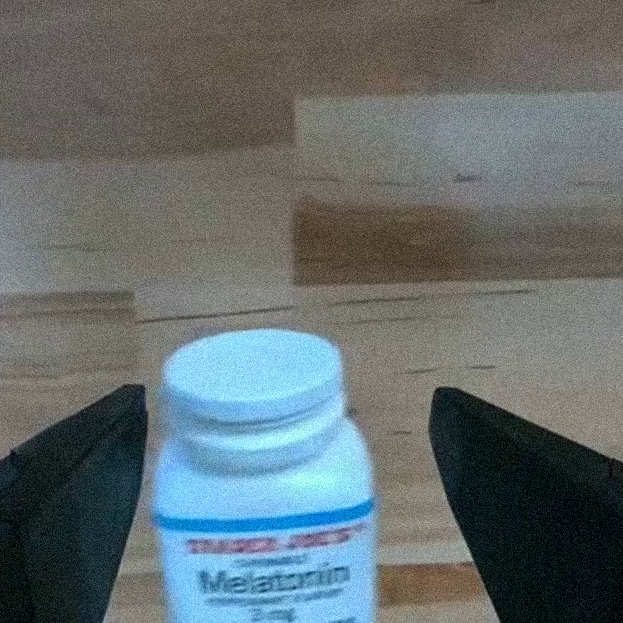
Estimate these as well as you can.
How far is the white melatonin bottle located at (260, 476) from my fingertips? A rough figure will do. 2 centimeters
